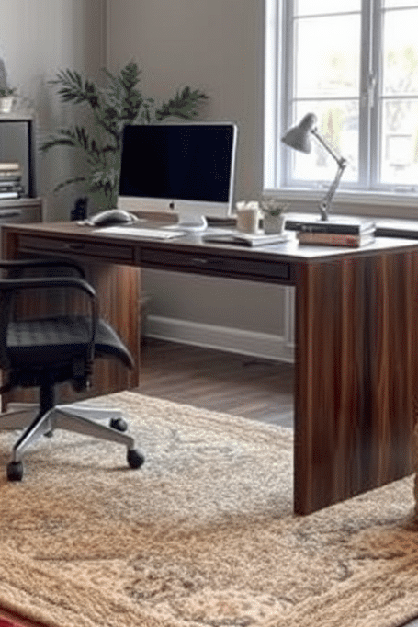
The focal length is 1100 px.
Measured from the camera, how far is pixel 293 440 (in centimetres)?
372

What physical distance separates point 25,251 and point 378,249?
4.58ft

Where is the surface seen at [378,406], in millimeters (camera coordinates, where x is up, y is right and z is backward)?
(-280, 512, -3465)

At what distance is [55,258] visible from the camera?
154 inches

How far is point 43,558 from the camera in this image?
2891 mm

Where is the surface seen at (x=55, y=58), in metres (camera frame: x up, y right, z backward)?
(1.44, -0.86, -6.09)

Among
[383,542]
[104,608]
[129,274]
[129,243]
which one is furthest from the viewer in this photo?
[129,274]

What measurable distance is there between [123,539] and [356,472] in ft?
2.55

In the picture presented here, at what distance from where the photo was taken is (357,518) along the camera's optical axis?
327 centimetres

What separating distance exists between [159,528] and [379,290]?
0.98 m

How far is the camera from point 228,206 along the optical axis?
12.9 ft

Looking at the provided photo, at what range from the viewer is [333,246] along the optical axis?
11.3 ft

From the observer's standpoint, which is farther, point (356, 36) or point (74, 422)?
point (356, 36)

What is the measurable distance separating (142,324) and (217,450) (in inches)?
93.8

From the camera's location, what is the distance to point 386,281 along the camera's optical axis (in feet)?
11.3

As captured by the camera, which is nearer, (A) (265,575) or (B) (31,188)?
(A) (265,575)

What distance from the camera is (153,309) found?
6.27 m

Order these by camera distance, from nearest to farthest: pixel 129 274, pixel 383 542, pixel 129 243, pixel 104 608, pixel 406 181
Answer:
pixel 104 608, pixel 383 542, pixel 129 243, pixel 129 274, pixel 406 181

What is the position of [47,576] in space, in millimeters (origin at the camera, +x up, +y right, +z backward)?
(-649, -402, -2773)

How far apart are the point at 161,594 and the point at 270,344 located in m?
3.07

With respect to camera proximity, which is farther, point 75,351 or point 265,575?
point 75,351

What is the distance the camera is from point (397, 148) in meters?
5.29

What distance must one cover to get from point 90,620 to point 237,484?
3.51ft
